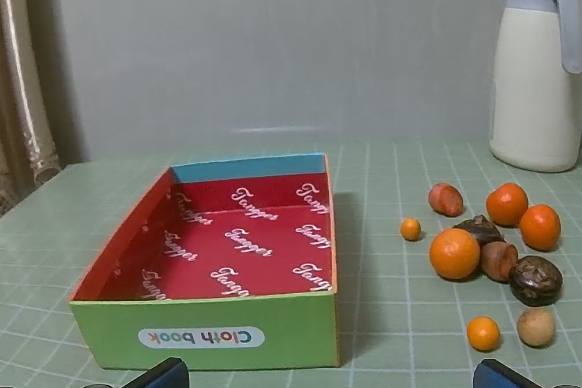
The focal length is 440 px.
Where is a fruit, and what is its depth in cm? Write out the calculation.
Position in the image: (493, 252)
Edges: (488, 278), (505, 242)
Apparent size = sqrt((505 - 488)^2 + (278 - 242)^2) = 40 px
Physical size ≈ 3.0 cm
Distance from the camera = focal length * physical size / apparent size = 440 * 3.0 / 40 = 33.0 cm
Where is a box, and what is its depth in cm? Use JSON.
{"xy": [211, 332], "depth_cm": 24.0}
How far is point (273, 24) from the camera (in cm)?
58.3
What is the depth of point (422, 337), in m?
0.279
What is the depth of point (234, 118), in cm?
66.8
